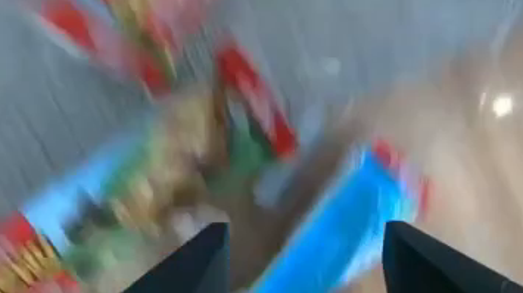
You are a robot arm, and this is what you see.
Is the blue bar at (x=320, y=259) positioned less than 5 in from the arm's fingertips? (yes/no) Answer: Yes
